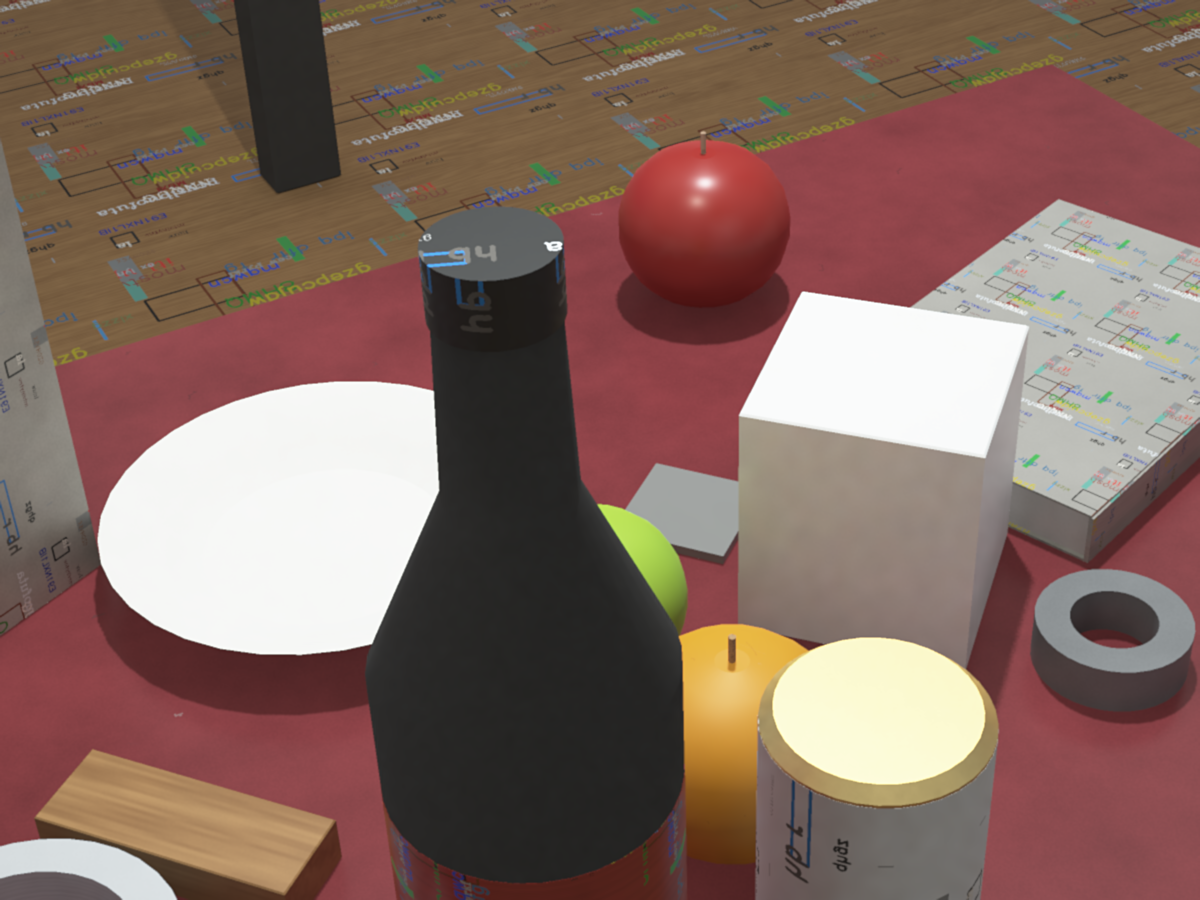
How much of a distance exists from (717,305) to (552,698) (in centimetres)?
50.8

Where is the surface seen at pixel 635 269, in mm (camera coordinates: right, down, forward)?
(16, -84, 933)

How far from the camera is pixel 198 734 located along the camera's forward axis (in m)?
0.731

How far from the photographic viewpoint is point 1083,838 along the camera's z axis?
674mm

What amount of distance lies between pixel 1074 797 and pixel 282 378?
0.411m

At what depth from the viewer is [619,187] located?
2613mm

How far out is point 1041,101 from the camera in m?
1.110

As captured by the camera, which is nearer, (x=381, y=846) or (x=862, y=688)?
(x=862, y=688)

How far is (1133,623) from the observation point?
751 mm

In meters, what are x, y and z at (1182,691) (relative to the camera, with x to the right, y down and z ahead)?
(0.211, 0.088, 0.730)

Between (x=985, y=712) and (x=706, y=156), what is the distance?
0.423 meters

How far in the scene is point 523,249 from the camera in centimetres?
41.0

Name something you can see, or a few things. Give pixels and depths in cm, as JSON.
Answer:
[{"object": "tile", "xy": [690, 511], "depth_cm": 81.9}]

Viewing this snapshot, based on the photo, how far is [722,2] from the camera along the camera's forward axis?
3070mm

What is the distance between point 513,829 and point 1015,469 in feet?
1.304

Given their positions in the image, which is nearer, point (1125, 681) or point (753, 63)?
point (1125, 681)

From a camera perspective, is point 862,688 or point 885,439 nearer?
point 862,688

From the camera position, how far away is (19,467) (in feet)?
2.482
